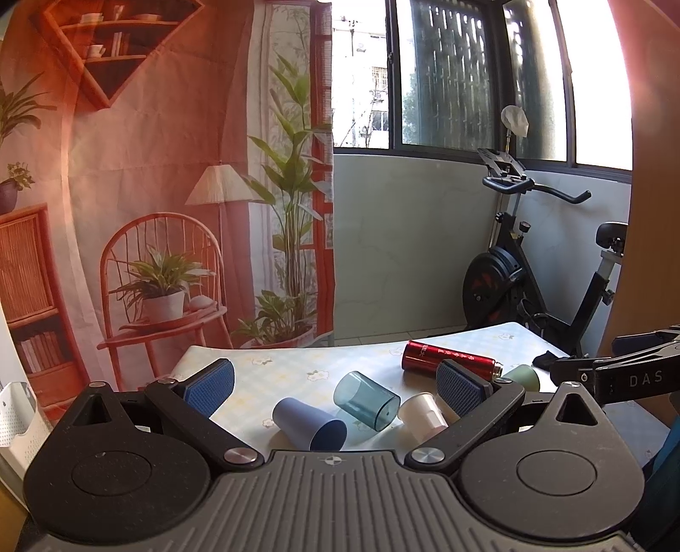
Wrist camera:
blue cup position in the image	307,422
camera range gap the point at 543,137 over the point at 172,170	553 millimeters.
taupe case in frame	0.
